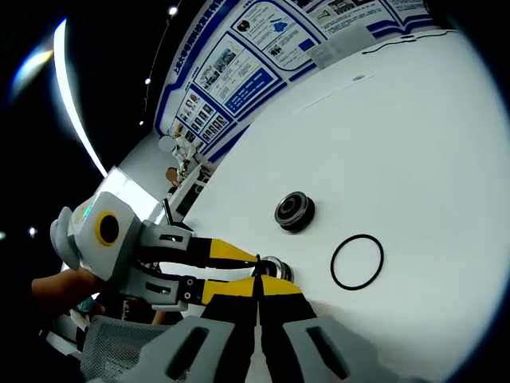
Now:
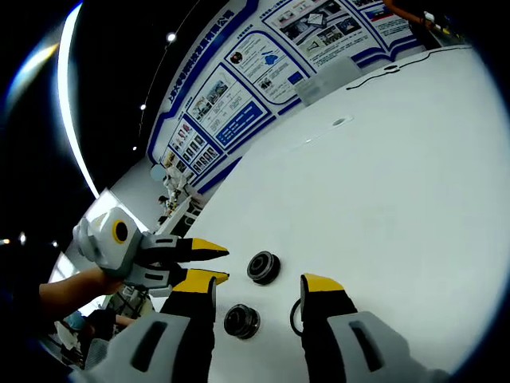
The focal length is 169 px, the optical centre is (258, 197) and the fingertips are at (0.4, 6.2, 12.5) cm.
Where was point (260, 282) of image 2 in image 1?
[292, 229]
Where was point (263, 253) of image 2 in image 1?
[294, 194]
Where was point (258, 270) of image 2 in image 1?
[289, 213]
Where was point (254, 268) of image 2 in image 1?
[284, 211]
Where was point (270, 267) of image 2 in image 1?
[305, 209]
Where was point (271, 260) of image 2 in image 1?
[305, 201]
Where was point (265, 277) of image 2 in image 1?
[299, 221]
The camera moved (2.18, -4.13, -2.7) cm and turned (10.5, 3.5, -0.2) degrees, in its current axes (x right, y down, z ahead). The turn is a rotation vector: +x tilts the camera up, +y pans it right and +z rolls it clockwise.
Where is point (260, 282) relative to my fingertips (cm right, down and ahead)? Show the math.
In image 1: (292, 229)
Lens distortion: small
Corrected for the turn = (292, 229) rotated by (-10.5, -3.5, 0.2) degrees = (283, 262)
Disparity in x = 283 - 260 = 23 px
Pixels from centre = 283 - 258 = 25 px
Depth = (focal length * move right - pixels from centre * move ahead) / disparity = (169 * 2.18 - 25 * (-2.7)) / 23 = (368.42 - (-67.5)) / 23 = 435.92 / 23 = 19.0 cm
Right of the camera ~ 0.3 cm
Down from the camera ~ 10.6 cm
From the fingertips = (right, down, depth) - fingertips = (0.3, 10.6, 19.0) - (0.4, 6.2, 12.5) = (-0.1, 4.4, 6.5) cm
Would closing now pinch that exact spot? no
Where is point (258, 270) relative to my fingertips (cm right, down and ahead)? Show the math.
In image 1: (289, 213)
Lens distortion: too large to triangulate
Depth ~ 19.1 cm
Right of the camera ~ 0.1 cm
Down from the camera ~ 8.9 cm
From the fingertips = (right, down, depth) - fingertips = (0.1, 8.9, 19.1) - (0.4, 6.2, 12.5) = (-0.3, 2.7, 6.6) cm
Would closing now pinch that exact spot? no
